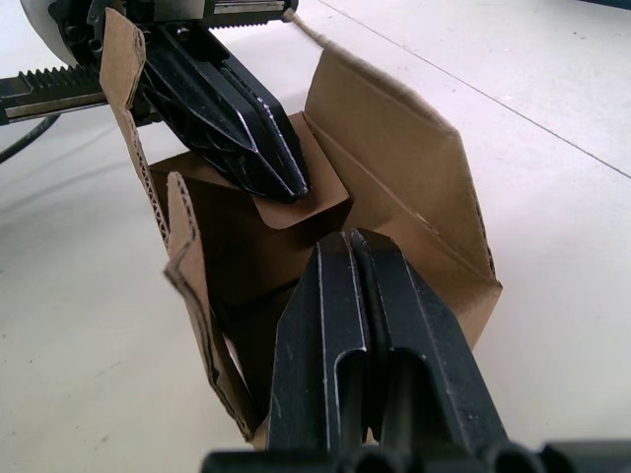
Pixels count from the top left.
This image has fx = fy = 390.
Input: depth from camera for the spot at <251, 431>
Use m.
Output: About 0.098 meters.
Input: Estimate, in the real 3D scene, the distance from the spot at <566, 112> to the spot at <453, 154>. Use m.
Output: About 0.210 meters.
Input: Depth check: which is nearer the camera, the spot at <566, 112> or the spot at <35, 221>?
Output: The spot at <35, 221>.
Input: I want to know how far the spot at <453, 154> is from the camera. Use m.
Output: About 0.091 meters.
Input: Using depth, how far is the spot at <202, 132> from the spot at <282, 265>? Use m.
Output: About 0.053 meters.
